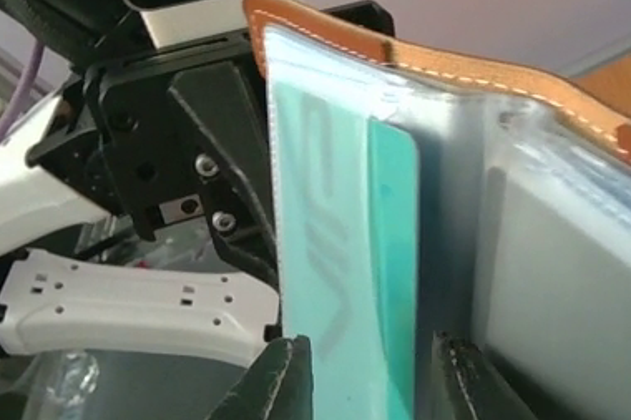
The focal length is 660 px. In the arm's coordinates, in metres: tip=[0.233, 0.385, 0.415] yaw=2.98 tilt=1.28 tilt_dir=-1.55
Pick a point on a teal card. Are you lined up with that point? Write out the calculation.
Teal card: pixel (347, 176)
Where the gripper would land if it went straight down: (403, 395)
Gap right in the image ≈ 0.005 m (measured in the arm's xy plane; from this camera angle, the point appears left of the landing spot)
Gap up in the image ≈ 0.024 m
Image right, in the arm's axes = (cos(yaw), sin(yaw)) = (cos(2.98), sin(2.98)) = (-0.987, 0.161)
Image up, in the arm's axes = (-sin(yaw), cos(yaw)) = (-0.161, -0.987)
Move = gap right * image right + gap up * image up = 0.005 * (-0.987, 0.161) + 0.024 * (-0.161, -0.987) = (-0.009, -0.023) m
Target = tip + move = (0.233, 0.385) + (-0.009, -0.023) = (0.224, 0.362) m
Length of the move = sqrt((-0.009)^2 + (-0.023)^2) = 0.025 m
Lined up (within 0.02 m)? 0.025 >= 0.02, so no
